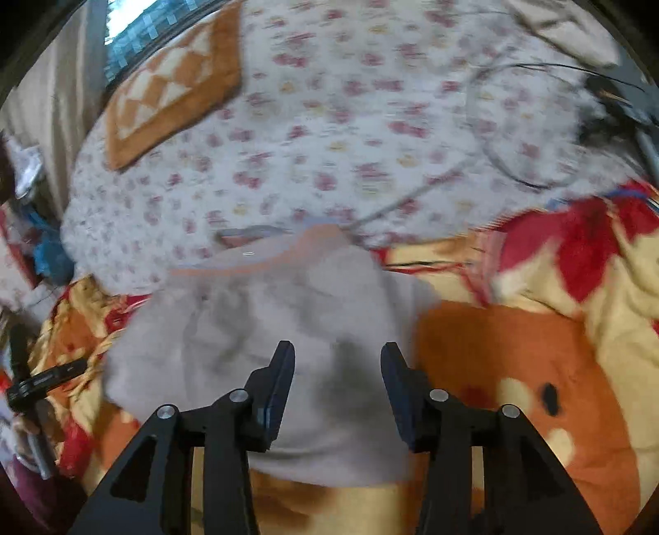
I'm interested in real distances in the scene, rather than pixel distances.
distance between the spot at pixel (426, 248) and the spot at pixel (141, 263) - 0.571 m.
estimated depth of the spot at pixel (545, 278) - 0.199 m.
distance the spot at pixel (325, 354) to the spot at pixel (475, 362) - 0.136 m.
